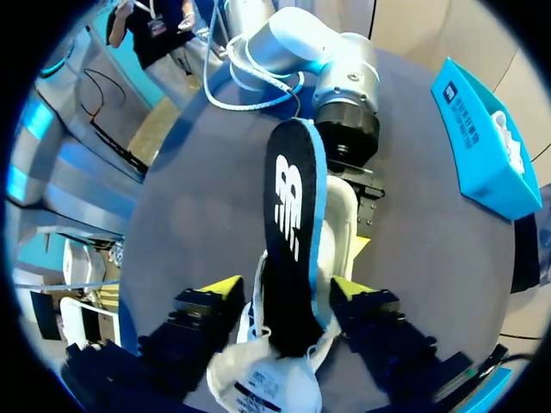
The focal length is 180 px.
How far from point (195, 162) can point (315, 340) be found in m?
0.323

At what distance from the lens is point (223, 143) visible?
11.69 inches

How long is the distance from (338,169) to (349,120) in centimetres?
7.0

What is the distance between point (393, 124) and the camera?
0.285 meters

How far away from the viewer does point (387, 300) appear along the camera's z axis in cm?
7.4

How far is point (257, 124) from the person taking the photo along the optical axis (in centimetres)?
30.2

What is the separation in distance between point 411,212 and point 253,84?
33.9 centimetres

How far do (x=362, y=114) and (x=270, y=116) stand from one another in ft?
0.718

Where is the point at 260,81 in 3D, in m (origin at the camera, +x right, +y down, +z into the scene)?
(-0.045, -0.219, 0.244)

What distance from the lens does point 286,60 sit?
0.190m

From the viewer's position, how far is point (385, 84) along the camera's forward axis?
12.74 inches

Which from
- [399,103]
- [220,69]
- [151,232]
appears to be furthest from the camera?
[220,69]

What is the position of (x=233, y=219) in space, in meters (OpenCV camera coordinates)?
(-0.078, 0.012, 0.256)

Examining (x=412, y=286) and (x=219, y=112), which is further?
(x=219, y=112)

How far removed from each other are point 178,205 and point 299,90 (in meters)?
0.327

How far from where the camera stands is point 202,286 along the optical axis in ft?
0.761

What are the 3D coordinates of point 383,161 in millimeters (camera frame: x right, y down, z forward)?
(160, -84, 264)

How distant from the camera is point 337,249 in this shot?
0.504 ft

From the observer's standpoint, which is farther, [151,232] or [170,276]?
[151,232]

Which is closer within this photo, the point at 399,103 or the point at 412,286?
the point at 412,286

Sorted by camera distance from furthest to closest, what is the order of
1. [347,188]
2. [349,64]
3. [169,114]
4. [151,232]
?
[169,114] > [151,232] > [349,64] > [347,188]

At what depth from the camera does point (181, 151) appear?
0.303 m

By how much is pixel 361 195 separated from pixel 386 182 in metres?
0.091
